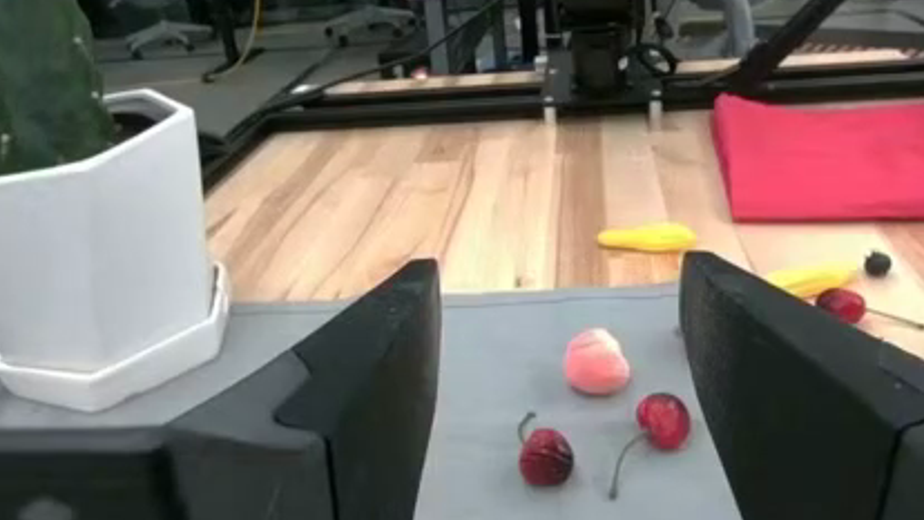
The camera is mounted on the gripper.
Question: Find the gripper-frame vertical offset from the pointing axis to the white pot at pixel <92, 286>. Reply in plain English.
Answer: You'd move 12.6 centimeters down.

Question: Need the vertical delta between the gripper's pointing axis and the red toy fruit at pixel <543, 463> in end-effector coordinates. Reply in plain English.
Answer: About 17.0 centimeters down.

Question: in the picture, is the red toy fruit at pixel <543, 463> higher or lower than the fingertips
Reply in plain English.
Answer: In the picture, the red toy fruit at pixel <543, 463> appears lower than the fingertips.

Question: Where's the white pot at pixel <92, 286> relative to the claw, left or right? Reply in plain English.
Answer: Left!

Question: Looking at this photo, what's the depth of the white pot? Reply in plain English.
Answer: Looks like 35.9 centimeters.

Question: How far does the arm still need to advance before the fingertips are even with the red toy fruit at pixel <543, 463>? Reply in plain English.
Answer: Close to 14.8 centimeters.

